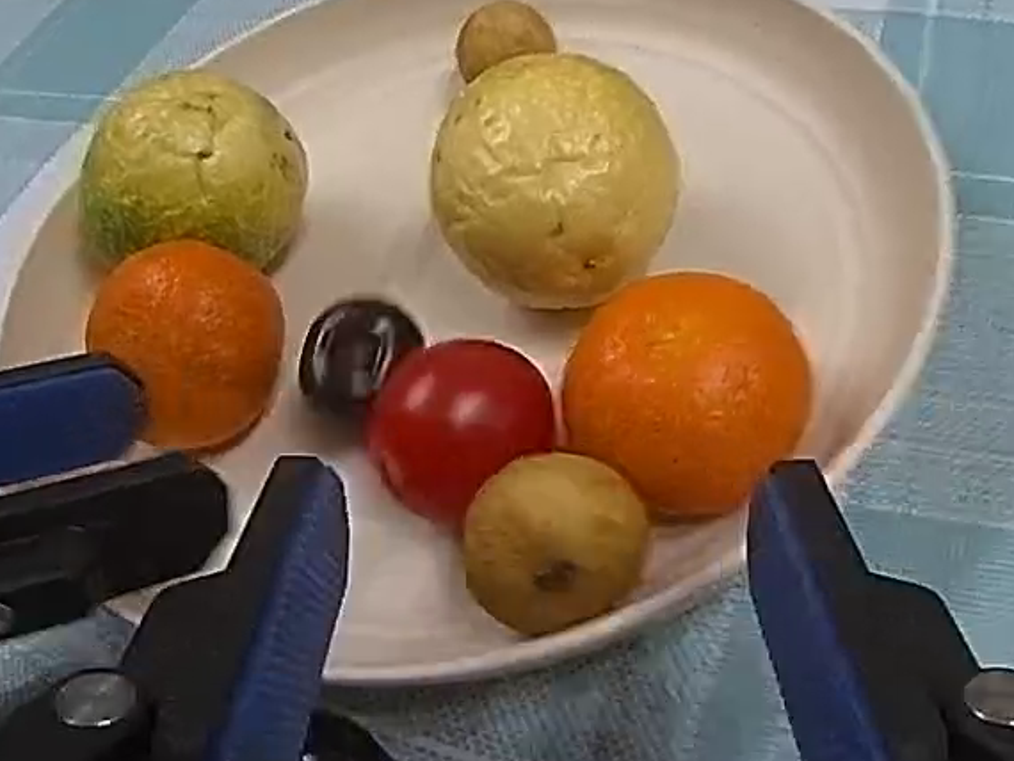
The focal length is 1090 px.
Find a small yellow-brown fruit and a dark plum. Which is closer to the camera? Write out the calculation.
Small yellow-brown fruit: at (552, 537), depth ≈ 15.0 cm
Dark plum: at (354, 354), depth ≈ 19.4 cm
Depths: 15.0 < 19.4
Closer: small yellow-brown fruit
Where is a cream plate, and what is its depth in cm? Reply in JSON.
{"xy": [849, 100], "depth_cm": 22.4}
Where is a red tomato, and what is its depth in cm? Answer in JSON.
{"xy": [461, 427], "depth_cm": 16.8}
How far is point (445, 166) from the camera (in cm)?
19.7
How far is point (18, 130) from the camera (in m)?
0.32
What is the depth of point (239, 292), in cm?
19.6
